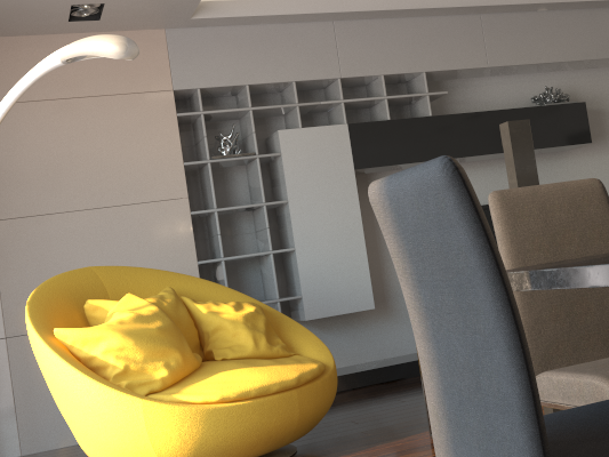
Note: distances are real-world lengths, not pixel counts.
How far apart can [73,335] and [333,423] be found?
1648 millimetres

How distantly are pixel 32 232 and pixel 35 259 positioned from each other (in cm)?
17

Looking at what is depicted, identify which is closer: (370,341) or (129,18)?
(129,18)

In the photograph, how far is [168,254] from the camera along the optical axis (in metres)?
6.54

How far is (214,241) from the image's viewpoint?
6.79 metres

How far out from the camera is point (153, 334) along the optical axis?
14.7 feet

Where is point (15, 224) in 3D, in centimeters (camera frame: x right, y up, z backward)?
(-170, 3, -632)

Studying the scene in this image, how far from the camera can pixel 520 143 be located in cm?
374

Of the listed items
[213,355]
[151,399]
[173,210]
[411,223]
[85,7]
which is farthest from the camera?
[173,210]

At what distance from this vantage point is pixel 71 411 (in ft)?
14.0

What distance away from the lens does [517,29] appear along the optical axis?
24.0ft

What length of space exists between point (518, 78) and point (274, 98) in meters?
1.97

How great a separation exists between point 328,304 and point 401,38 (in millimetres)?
1949

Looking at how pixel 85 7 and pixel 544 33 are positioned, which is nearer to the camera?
pixel 85 7

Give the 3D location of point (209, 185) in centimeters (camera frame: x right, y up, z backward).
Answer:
(-60, 28, -669)

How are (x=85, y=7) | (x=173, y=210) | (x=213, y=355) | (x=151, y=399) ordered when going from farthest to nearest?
1. (x=173, y=210)
2. (x=85, y=7)
3. (x=213, y=355)
4. (x=151, y=399)

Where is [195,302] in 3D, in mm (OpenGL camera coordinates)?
(-530, -365, -5148)

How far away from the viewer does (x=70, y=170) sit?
6426 millimetres

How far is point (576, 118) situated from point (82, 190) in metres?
3.58

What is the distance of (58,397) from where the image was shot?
14.1ft

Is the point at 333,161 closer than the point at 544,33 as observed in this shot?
Yes

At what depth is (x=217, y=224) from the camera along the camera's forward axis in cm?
663

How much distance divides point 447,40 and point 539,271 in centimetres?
548
